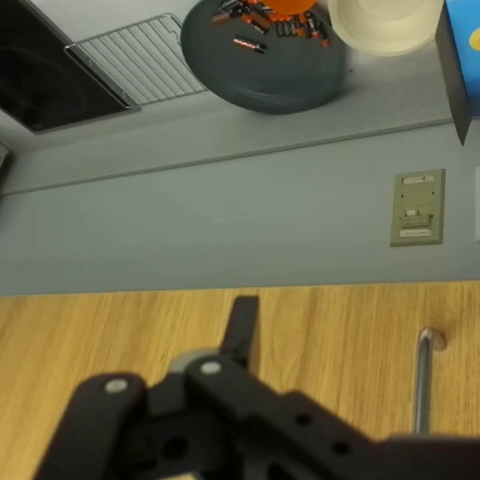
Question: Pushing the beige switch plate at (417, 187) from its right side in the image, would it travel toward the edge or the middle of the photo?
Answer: the middle

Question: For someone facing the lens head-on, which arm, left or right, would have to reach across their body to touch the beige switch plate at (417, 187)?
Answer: right

